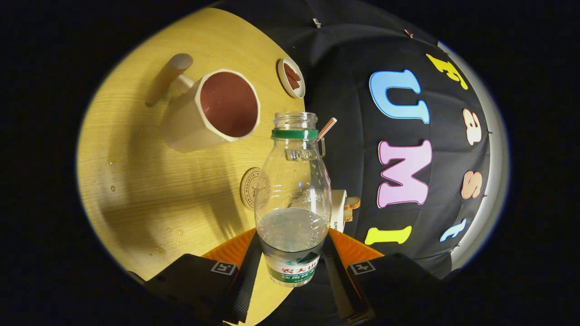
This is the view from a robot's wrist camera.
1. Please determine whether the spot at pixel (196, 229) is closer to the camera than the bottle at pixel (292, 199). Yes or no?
No
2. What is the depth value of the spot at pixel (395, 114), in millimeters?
499mm
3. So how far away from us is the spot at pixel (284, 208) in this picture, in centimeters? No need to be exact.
10cm
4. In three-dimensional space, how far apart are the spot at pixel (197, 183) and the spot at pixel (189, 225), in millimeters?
66mm
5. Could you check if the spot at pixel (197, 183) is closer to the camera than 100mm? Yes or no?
No
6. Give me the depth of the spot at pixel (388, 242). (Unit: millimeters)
587mm
